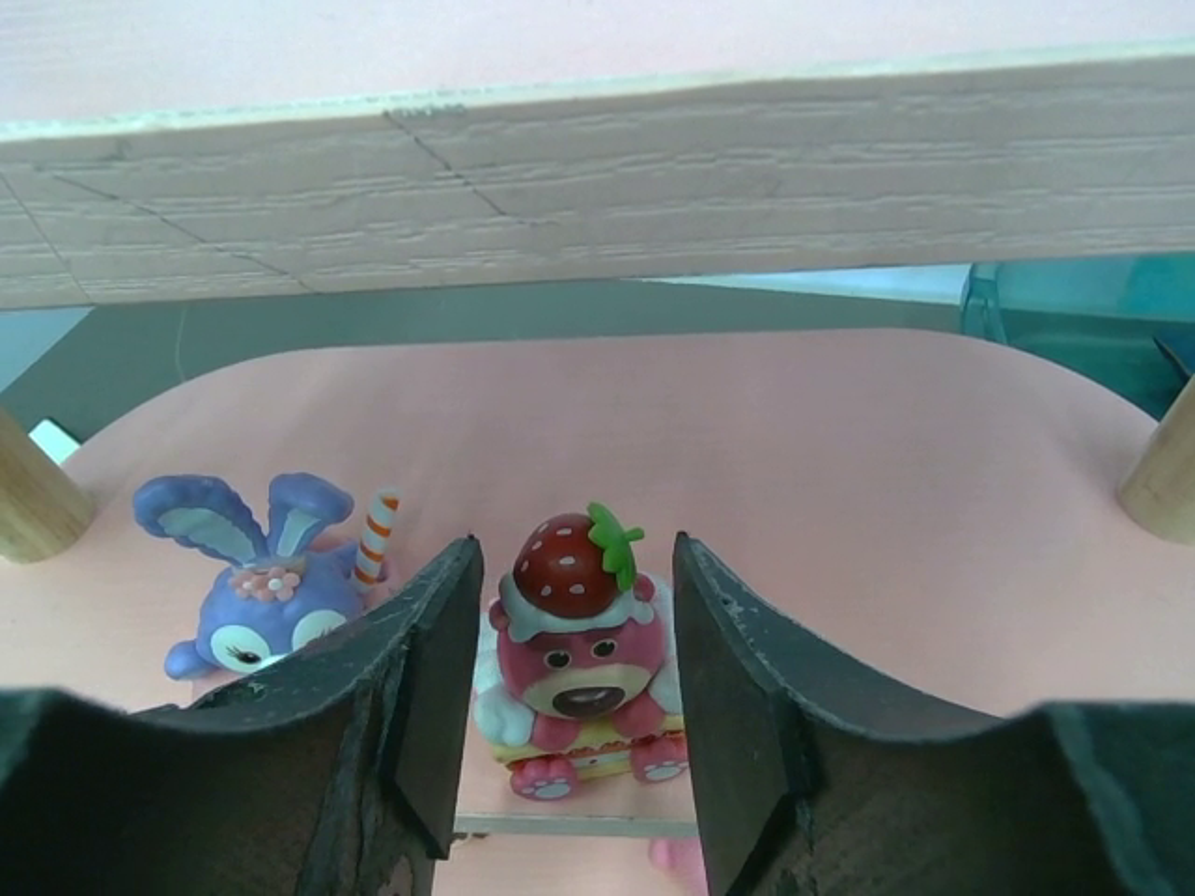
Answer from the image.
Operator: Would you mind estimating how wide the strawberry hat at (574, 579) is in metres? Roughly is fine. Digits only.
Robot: 0.03
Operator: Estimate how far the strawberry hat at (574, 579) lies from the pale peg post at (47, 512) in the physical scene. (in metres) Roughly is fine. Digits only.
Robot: 0.20
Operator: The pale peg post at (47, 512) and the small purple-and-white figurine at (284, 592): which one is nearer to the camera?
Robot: small purple-and-white figurine
